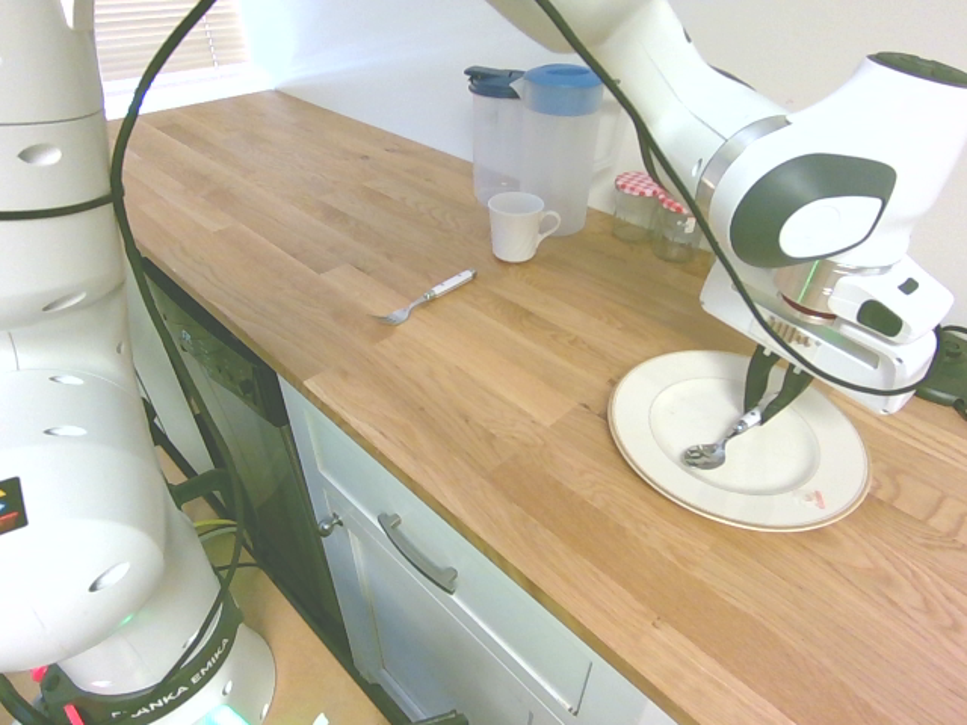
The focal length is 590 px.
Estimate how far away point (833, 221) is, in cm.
38.4
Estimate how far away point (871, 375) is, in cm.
48.6
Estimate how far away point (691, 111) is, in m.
0.441
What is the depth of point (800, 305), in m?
0.498
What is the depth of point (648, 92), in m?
0.428
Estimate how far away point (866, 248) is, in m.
0.433
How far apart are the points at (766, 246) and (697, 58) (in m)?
0.150
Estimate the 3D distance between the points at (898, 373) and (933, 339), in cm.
3.7
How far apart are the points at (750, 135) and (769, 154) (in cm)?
2.7
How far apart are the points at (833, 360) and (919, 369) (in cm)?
6.4
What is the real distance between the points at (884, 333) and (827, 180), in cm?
15.2
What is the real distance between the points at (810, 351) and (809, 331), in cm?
1.9
